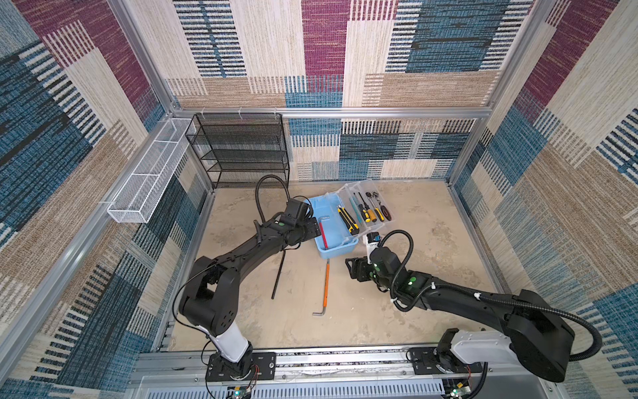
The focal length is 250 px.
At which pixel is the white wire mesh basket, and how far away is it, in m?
(139, 196), 0.728 m
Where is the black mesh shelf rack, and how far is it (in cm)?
(236, 150), 112.0 cm
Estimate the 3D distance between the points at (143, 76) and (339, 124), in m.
0.695
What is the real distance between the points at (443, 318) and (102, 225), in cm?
102.3
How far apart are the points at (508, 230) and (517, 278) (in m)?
0.168
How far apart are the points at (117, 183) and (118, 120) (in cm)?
18.4
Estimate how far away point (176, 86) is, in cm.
89.5
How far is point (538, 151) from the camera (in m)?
0.765
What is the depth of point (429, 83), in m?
0.906
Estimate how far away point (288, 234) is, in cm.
66.0
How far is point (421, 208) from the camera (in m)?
1.136
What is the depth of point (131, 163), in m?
0.749
